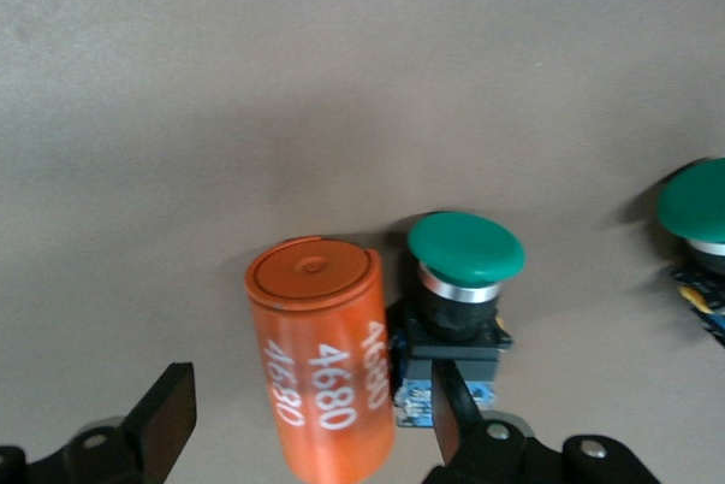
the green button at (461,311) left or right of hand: Right.
